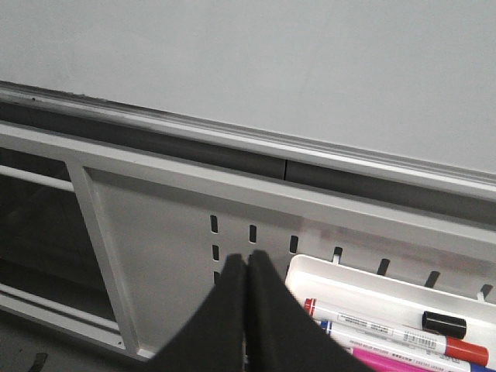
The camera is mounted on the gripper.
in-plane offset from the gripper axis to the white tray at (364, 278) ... 11 cm to the right; 14 cm down
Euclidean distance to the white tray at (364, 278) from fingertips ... 26 cm
